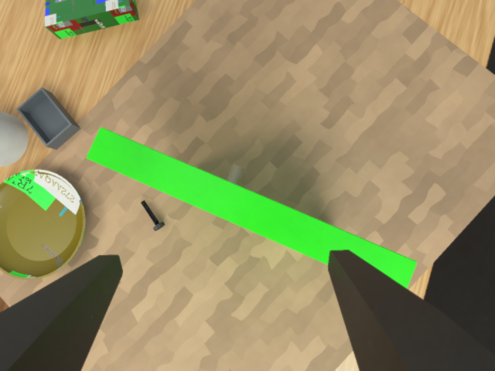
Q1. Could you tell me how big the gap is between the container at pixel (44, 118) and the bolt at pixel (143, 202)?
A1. Around 132 millimeters.

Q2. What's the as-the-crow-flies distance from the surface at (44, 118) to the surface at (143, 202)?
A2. Around 182 millimeters.

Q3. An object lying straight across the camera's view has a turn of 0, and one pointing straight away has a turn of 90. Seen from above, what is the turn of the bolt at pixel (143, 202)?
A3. Around 54°.

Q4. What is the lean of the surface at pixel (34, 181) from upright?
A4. Around 60°.

